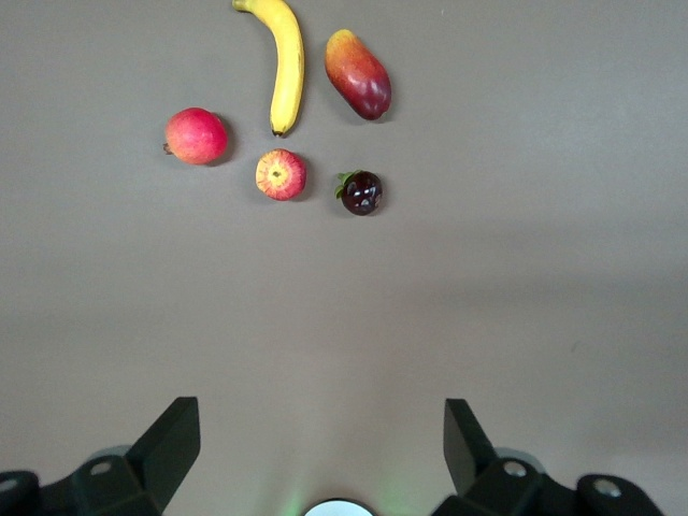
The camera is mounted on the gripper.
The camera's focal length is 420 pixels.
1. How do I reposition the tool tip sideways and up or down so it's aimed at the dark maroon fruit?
Right 2.6 cm / up 12.4 cm.
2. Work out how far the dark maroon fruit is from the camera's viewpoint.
56.3 cm.
